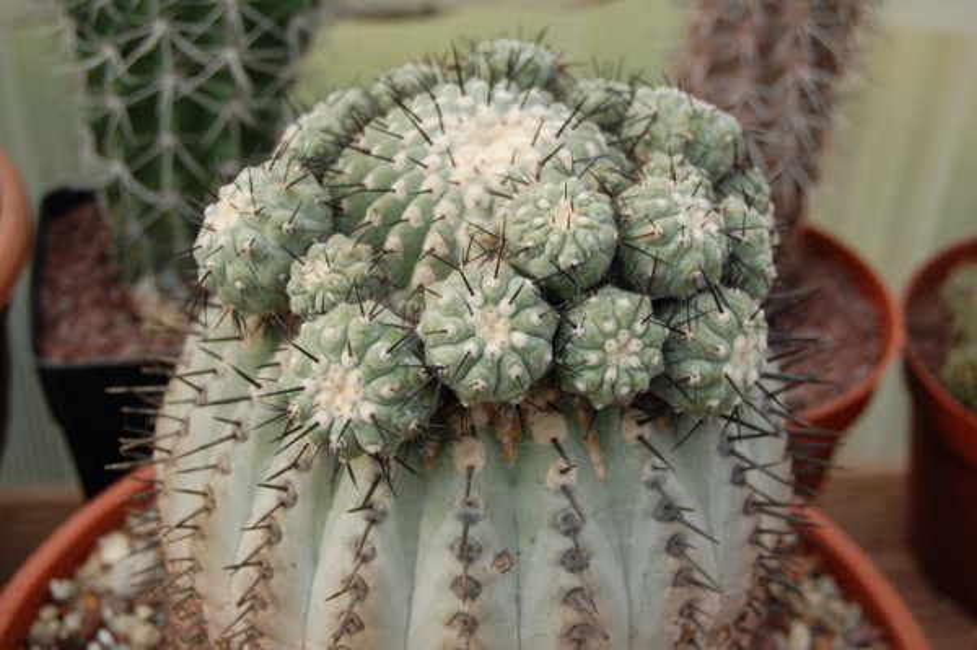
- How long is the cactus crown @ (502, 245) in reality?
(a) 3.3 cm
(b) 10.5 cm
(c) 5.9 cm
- b
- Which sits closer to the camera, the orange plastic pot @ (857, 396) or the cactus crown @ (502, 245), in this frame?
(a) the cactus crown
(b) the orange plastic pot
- a
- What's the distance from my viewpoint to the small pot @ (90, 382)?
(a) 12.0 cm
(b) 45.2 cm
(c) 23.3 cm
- b
